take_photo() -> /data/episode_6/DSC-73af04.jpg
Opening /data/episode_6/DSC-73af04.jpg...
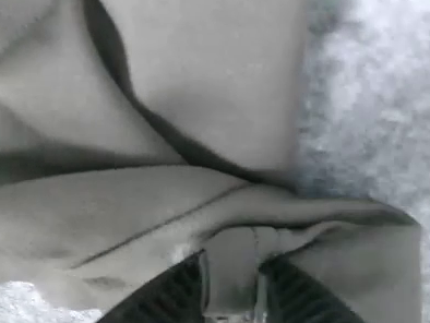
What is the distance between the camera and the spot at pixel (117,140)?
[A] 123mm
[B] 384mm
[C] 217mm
A
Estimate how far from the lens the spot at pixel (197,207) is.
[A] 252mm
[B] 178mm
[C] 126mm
C
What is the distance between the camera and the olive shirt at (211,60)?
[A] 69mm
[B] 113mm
B
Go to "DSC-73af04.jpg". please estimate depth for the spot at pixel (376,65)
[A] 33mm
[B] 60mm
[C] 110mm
C
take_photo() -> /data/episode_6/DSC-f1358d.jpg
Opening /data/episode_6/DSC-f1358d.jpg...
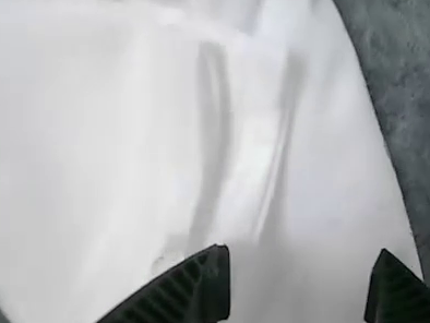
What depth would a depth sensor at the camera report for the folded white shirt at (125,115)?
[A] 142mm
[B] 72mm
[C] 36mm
A
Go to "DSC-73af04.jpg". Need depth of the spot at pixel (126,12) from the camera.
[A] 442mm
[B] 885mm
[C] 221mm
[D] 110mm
D
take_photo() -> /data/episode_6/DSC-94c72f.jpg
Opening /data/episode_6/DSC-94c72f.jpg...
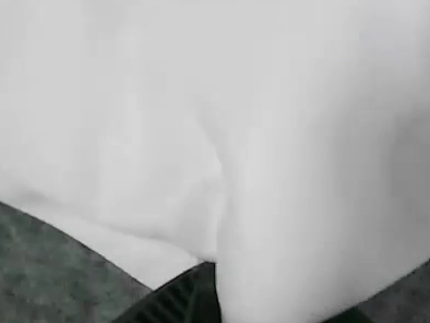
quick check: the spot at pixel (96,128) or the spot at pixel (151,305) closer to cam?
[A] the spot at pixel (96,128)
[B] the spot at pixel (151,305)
B
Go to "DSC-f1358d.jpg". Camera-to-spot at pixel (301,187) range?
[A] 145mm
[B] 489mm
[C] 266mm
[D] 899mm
A
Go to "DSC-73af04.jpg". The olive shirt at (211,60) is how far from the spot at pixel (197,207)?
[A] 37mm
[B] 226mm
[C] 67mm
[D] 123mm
A
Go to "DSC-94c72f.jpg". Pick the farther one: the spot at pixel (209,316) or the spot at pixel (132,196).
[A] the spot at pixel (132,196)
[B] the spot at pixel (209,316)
A
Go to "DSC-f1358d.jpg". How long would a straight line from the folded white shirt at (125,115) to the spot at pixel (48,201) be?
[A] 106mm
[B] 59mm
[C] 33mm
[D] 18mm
C
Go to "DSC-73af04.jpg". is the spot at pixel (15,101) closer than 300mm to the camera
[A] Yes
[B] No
A
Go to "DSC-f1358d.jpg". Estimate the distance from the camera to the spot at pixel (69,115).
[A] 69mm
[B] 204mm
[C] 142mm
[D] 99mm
C
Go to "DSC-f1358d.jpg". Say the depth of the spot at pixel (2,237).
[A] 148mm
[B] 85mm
A
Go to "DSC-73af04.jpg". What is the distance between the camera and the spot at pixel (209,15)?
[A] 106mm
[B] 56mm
A
